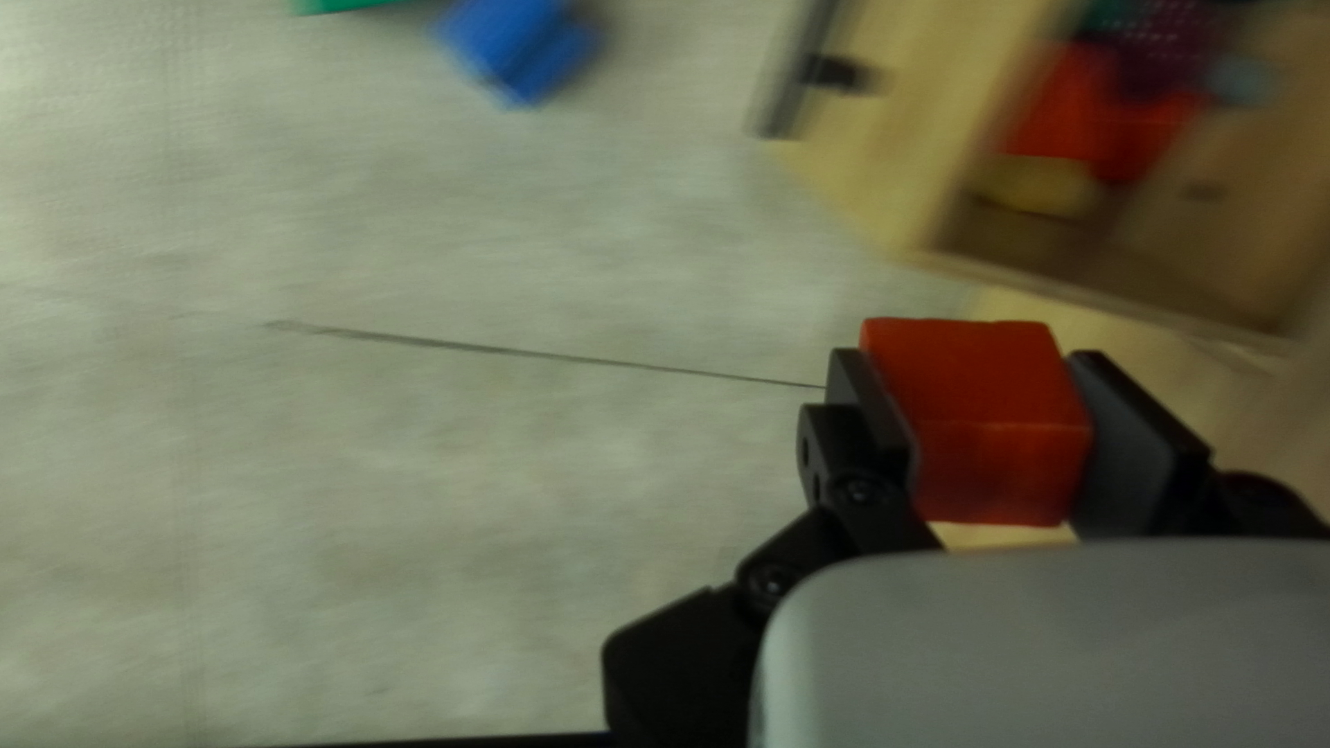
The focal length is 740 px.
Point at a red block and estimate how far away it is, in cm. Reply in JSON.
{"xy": [977, 417], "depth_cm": 13.3}
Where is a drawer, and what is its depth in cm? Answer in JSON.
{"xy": [887, 152], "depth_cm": 23.4}
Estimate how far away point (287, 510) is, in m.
0.389
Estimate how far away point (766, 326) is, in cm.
39.1
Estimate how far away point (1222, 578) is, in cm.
7.7
